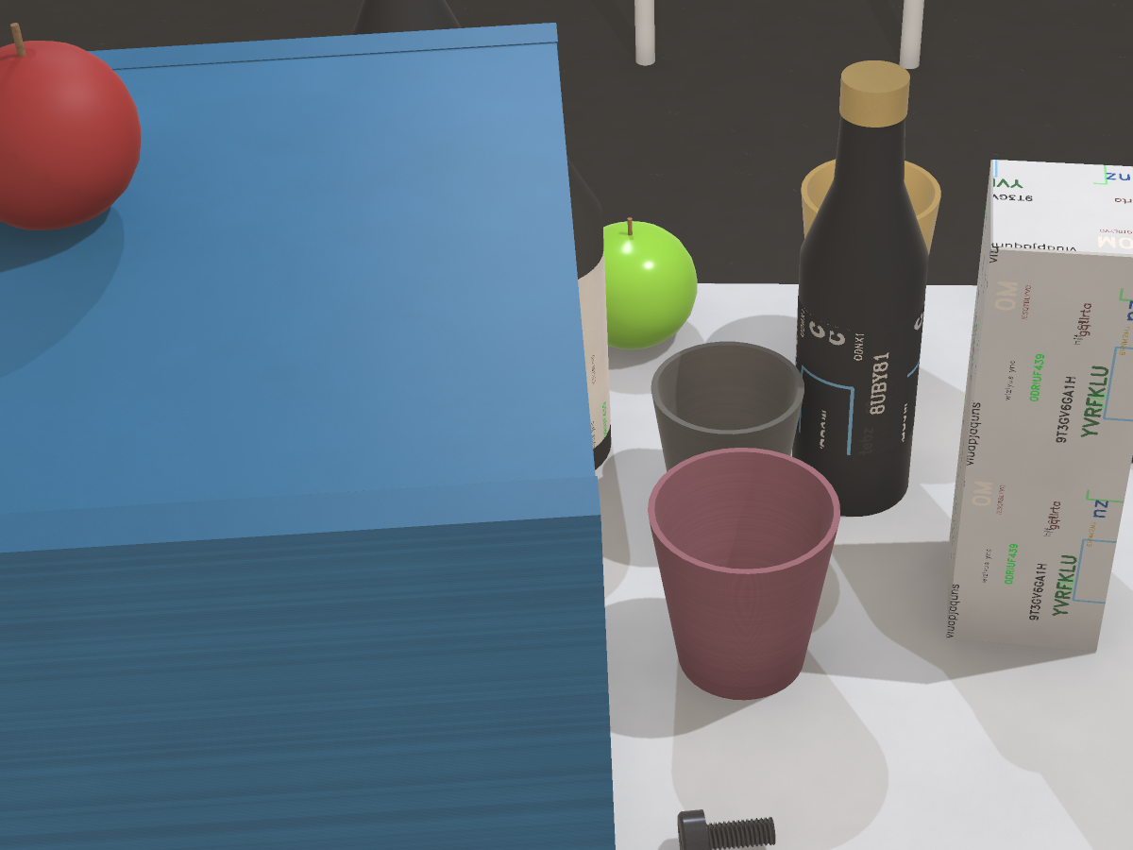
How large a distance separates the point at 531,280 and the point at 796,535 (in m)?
0.323

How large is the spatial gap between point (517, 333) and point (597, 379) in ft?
1.322

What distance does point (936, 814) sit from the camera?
0.796 metres

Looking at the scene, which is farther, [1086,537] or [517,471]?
[1086,537]

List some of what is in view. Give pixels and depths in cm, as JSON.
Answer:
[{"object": "box", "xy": [1045, 408], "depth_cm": 78.5}, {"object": "bottle", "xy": [863, 302], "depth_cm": 86.5}]

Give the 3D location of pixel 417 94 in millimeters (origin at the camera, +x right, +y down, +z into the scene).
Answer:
(-53, -117, 667)

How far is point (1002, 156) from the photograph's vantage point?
249.2 centimetres

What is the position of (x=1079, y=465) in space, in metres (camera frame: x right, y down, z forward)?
(0.218, 0.017, 0.800)

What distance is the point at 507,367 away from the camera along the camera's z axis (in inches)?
21.14

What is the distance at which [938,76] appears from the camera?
2670 mm

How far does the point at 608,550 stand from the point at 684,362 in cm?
10.1

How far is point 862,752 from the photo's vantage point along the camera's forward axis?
2.706ft

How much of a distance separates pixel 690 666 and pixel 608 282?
0.255m

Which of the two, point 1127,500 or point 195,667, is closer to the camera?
point 195,667

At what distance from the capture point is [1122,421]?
2.568 ft

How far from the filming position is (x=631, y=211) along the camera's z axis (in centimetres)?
242.6

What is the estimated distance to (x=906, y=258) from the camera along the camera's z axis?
861mm

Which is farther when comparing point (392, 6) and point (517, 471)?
point (392, 6)
